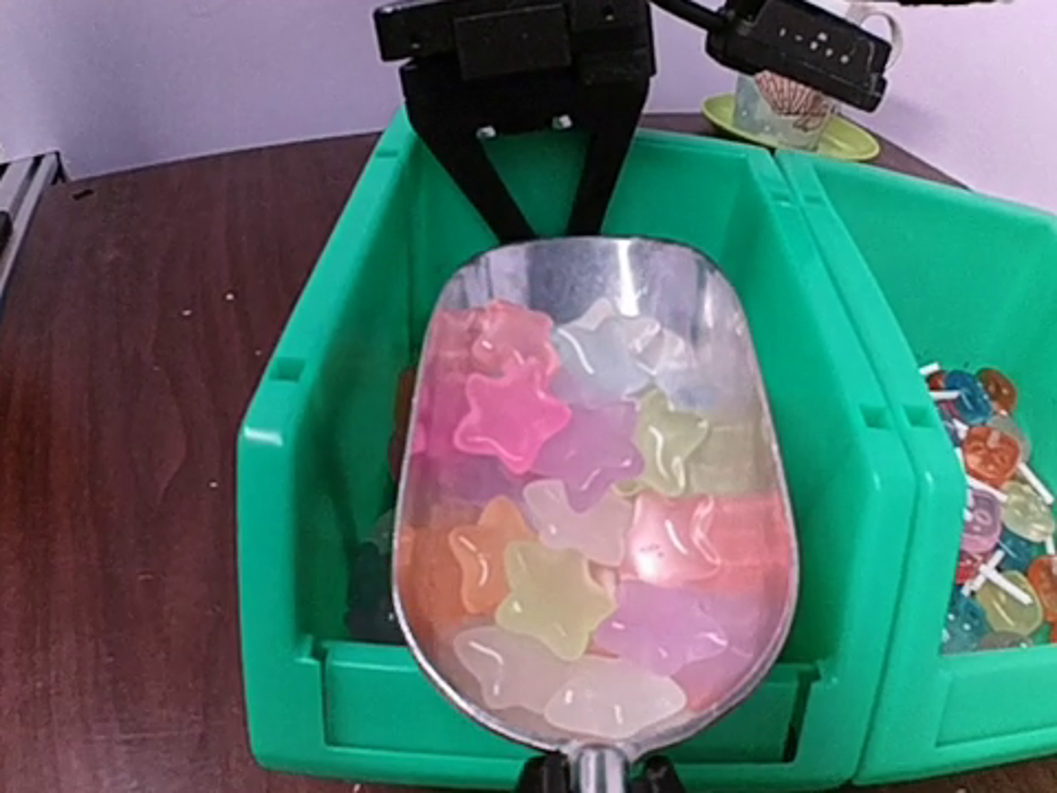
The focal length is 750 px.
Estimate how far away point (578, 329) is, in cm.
12.4
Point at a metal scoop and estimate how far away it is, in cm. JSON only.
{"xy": [600, 545], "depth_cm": 10.1}
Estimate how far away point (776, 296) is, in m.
0.193
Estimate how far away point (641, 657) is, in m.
0.091
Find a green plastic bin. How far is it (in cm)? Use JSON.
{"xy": [952, 276], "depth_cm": 25.5}
